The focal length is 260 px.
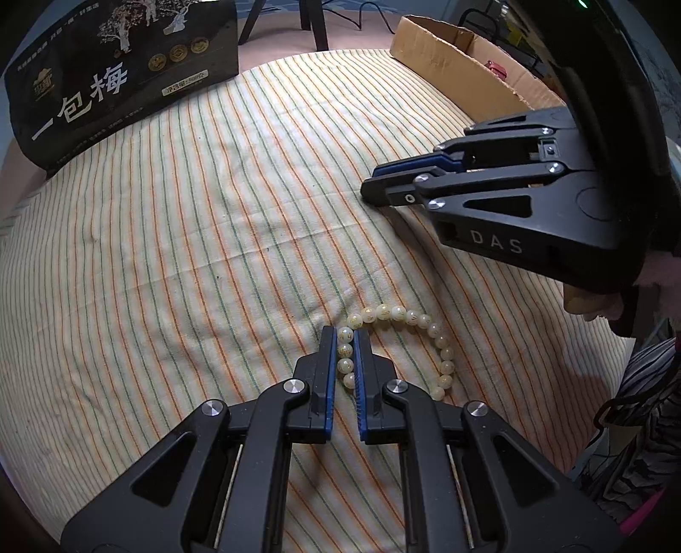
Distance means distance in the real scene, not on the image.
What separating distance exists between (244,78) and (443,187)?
0.708 feet

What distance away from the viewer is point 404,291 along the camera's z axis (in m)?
0.133

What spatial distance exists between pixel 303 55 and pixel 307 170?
0.179m

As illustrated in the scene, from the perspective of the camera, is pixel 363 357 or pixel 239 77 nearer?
pixel 363 357

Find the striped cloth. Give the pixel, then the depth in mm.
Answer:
(213,213), 132 mm

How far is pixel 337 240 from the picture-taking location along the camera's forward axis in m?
0.137

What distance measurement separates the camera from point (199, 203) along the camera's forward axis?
0.437 feet

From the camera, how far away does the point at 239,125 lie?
0.161m

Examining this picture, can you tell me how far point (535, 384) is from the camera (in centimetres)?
12.4

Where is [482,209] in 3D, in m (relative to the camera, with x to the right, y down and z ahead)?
(0.050, -0.021, 0.082)

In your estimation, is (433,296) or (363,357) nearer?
(363,357)

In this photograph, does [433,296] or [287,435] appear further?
[433,296]

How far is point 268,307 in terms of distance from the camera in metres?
0.120

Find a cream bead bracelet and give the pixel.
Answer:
[399,312]

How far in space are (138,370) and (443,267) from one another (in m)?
0.176

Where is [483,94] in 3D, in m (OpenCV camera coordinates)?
(0.131, -0.161, 0.176)

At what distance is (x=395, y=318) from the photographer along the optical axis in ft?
0.410

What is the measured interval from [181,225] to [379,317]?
11.9cm

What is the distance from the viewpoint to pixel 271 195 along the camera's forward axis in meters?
0.142
